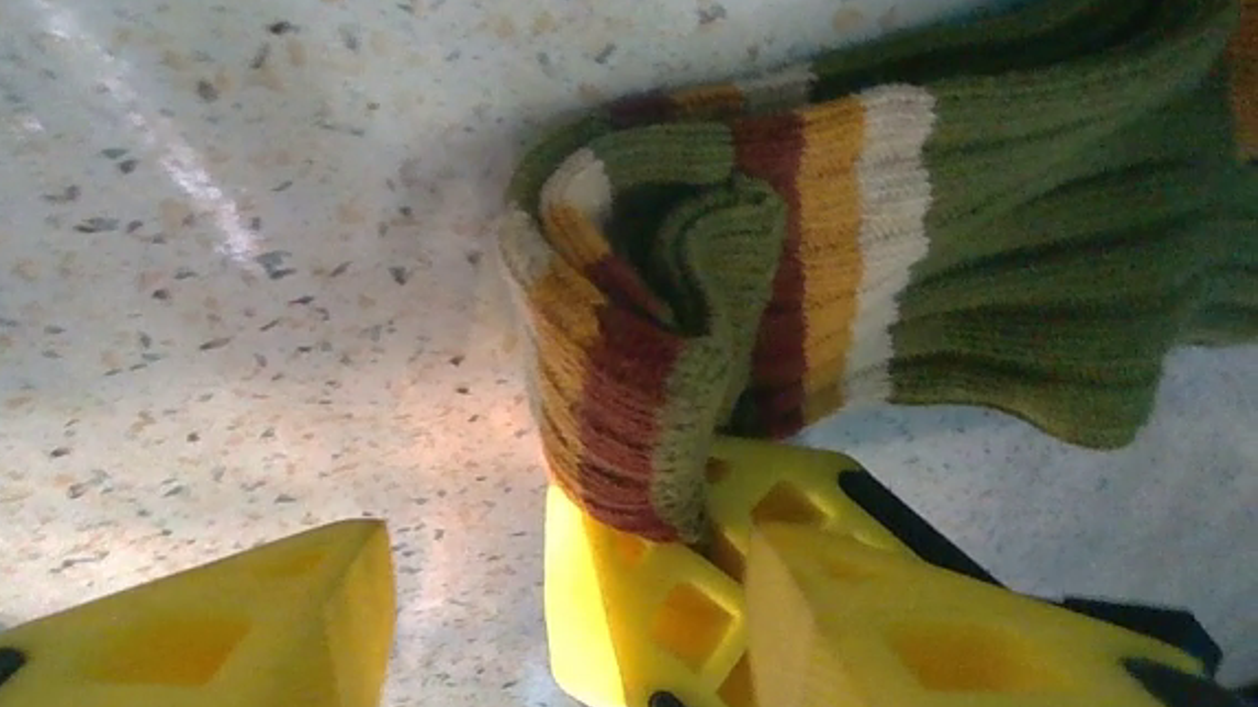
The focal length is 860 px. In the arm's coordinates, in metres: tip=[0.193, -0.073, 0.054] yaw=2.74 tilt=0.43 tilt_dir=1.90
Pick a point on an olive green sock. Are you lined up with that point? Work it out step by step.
Olive green sock: pixel (1017, 198)
Where the gripper would land: (472, 263)
Gap right in the image ≈ 0.086 m
Gap up in the image ≈ 0.001 m
Image right, in the arm's axes = (cos(yaw), sin(yaw)) = (cos(2.74), sin(2.74)) = (-0.920, 0.391)
Image up, in the arm's axes = (-sin(yaw), cos(yaw)) = (-0.391, -0.920)
Move = gap right * image right + gap up * image up = 0.086 * (-0.920, 0.391) + 0.001 * (-0.391, -0.920) = (-0.080, 0.033) m
Goal = tip + move = (0.193, -0.073) + (-0.080, 0.033) = (0.113, -0.040) m
Distance to move = sqrt((-0.080)^2 + 0.033^2) = 0.087 m
Lined up (within 0.02 m)? 0.087 >= 0.02, so no
